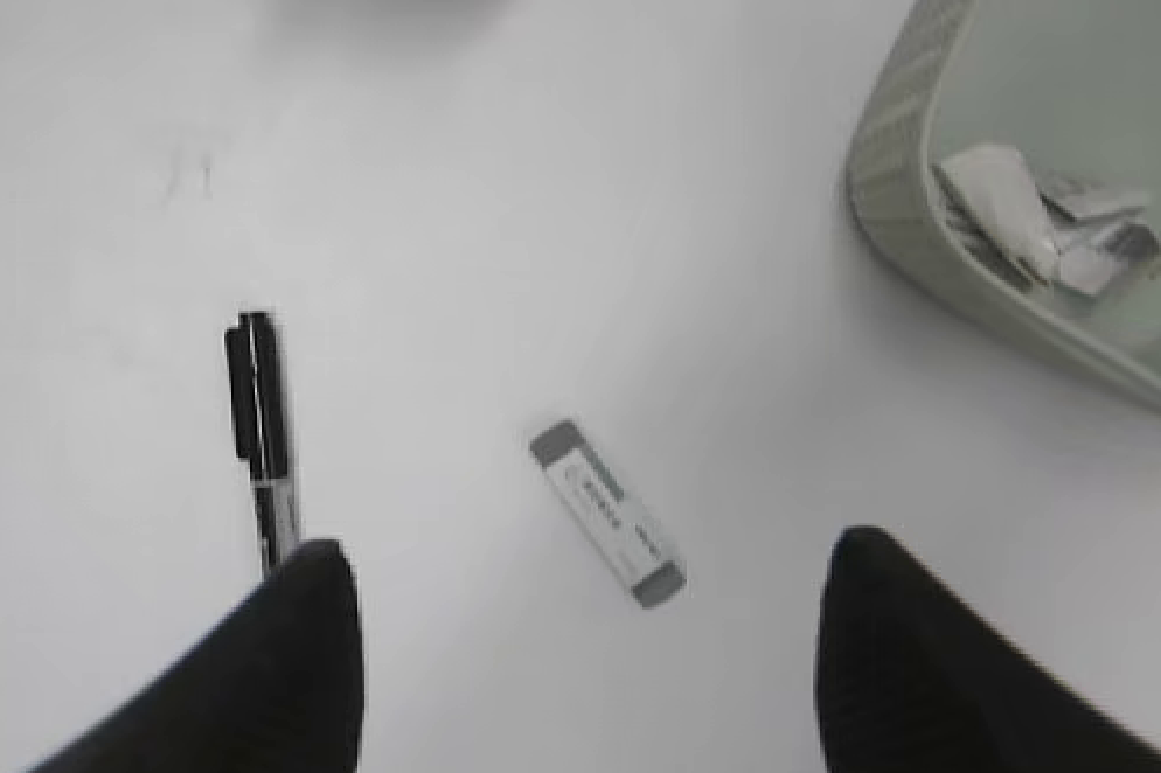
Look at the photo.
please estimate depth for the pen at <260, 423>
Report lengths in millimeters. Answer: about 319 millimeters
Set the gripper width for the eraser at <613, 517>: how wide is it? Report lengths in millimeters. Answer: about 17 millimeters
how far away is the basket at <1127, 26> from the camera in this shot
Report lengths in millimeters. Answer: about 344 millimeters
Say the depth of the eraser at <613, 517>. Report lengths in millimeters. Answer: about 332 millimeters
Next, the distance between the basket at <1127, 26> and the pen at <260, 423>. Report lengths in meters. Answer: about 0.28 meters
